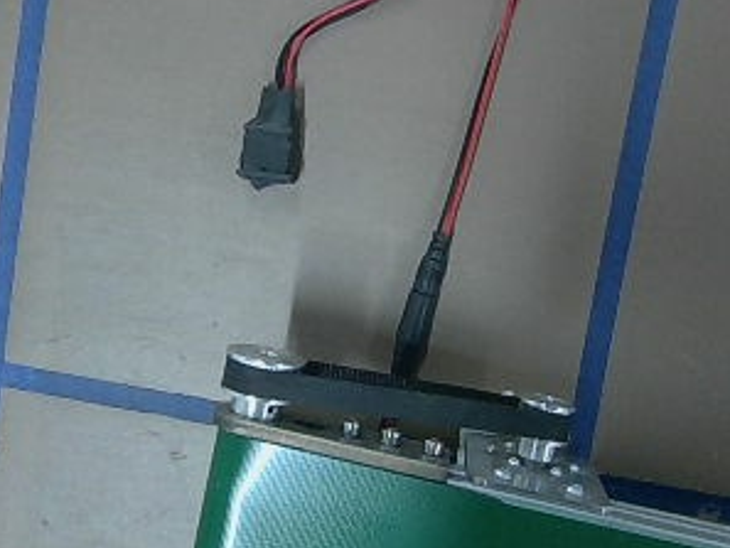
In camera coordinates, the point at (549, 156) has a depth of 0.438 metres.
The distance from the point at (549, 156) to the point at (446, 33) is 0.062 metres.
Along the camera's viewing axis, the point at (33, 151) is 0.454 metres out.
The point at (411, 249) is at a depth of 0.445 metres.
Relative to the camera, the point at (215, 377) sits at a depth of 0.457 metres.
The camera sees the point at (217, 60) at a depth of 0.444 metres.
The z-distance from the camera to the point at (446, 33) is 0.436 metres.
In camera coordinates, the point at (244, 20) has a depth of 0.442 metres.
